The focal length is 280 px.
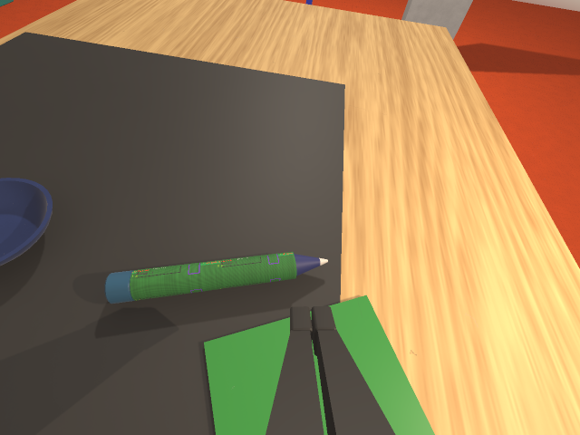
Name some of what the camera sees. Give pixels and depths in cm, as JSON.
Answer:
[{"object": "marker", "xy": [206, 275], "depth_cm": 17.5}, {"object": "tile", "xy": [260, 360], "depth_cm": 16.3}]

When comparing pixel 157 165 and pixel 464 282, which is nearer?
pixel 464 282

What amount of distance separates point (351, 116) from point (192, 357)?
0.294 meters

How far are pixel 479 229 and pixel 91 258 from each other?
30.6 centimetres

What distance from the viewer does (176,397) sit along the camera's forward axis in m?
0.151

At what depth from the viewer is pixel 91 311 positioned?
0.567ft

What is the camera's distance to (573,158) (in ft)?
4.950

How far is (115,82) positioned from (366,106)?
0.983ft

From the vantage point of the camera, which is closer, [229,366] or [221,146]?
[229,366]

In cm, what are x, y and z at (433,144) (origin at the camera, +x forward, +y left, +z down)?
(31.7, -16.1, -8.2)

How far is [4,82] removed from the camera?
307 millimetres

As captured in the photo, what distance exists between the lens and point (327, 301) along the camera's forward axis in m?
0.192

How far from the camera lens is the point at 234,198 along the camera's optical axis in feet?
0.784

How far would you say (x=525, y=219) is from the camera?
0.259 m

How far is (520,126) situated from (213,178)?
6.752 feet

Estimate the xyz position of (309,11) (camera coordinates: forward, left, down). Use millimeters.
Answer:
(544, -38, -397)

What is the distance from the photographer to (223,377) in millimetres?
156

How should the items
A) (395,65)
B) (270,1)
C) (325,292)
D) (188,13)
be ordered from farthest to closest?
(270,1) > (188,13) > (395,65) > (325,292)
